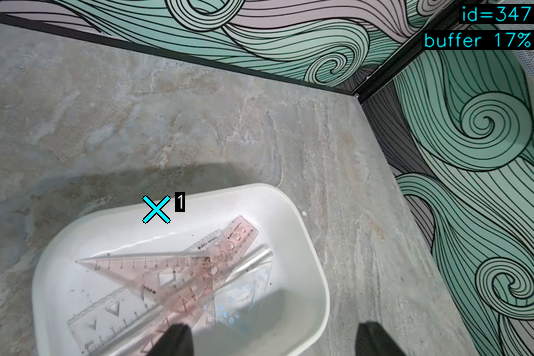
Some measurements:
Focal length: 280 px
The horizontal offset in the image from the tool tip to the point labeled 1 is 0.105 m left.
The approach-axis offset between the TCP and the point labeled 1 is 0.149 m.
